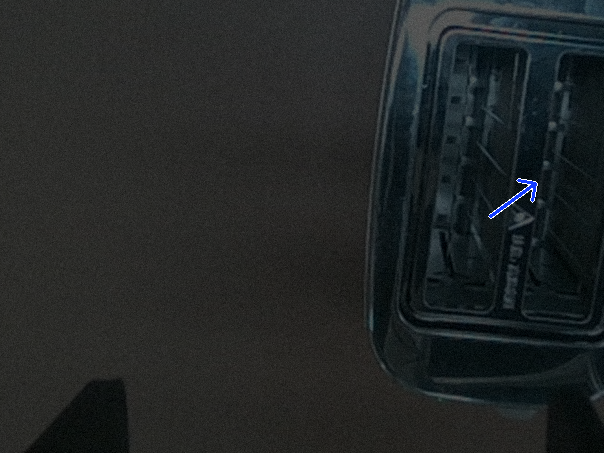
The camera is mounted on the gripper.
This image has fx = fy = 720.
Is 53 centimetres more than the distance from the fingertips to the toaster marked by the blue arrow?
yes

